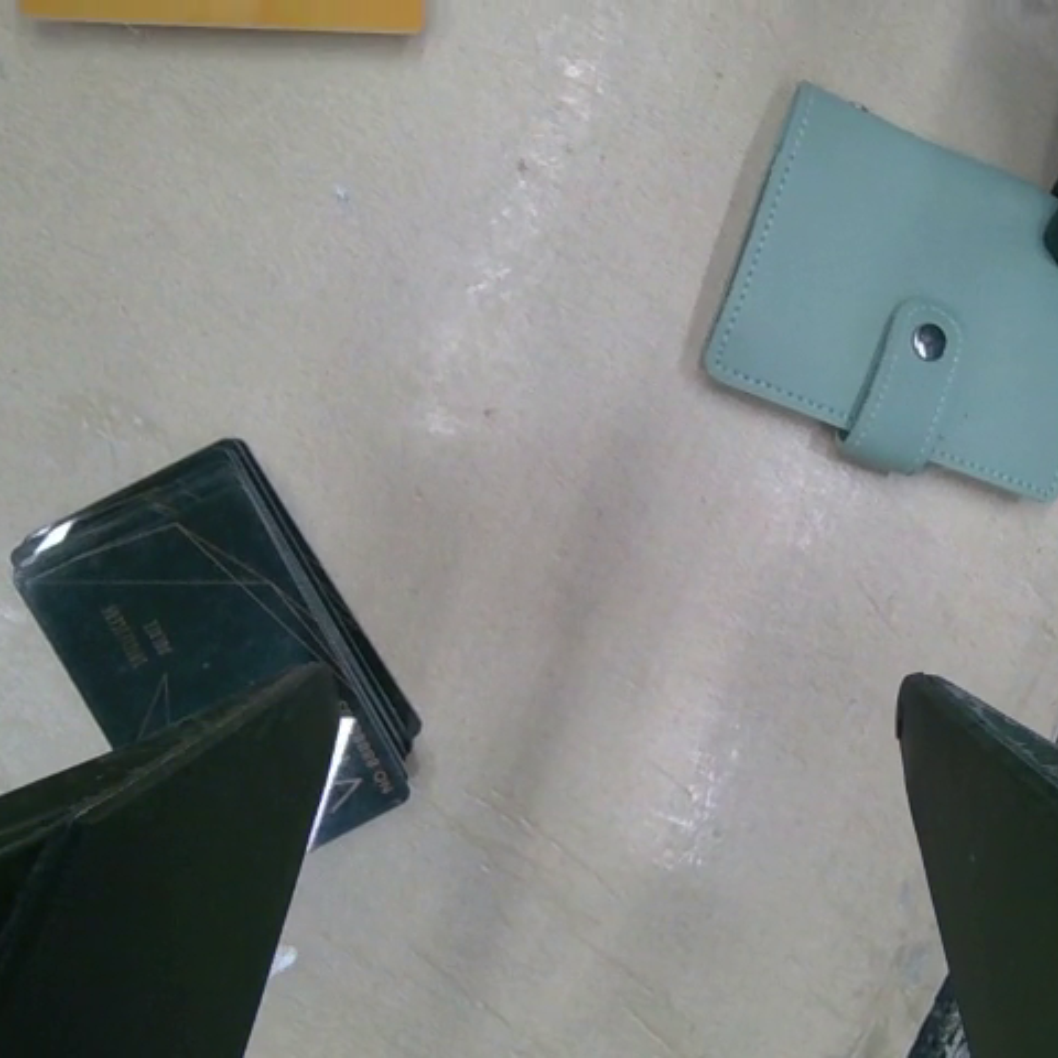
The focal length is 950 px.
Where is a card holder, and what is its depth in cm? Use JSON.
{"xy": [907, 325], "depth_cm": 24.5}
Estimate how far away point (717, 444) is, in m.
0.248
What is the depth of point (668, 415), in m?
0.245
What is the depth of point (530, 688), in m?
0.243
